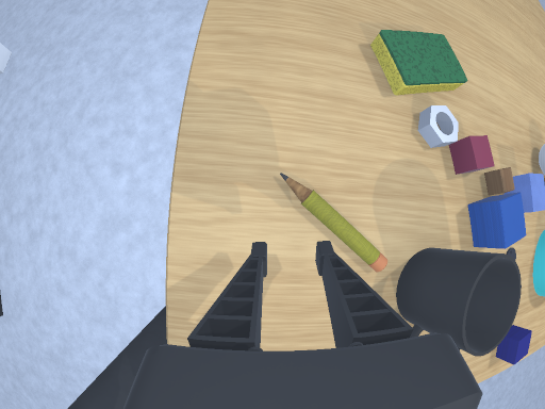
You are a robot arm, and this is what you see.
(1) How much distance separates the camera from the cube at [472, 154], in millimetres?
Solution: 203 millimetres
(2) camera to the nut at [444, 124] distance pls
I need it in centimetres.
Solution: 22.6 centimetres
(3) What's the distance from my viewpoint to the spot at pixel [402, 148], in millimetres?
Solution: 226 millimetres
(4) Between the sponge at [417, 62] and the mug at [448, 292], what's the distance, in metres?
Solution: 0.210 metres
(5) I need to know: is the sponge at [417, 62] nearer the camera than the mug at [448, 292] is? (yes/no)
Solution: no
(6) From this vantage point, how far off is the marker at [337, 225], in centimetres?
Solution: 19.8 centimetres
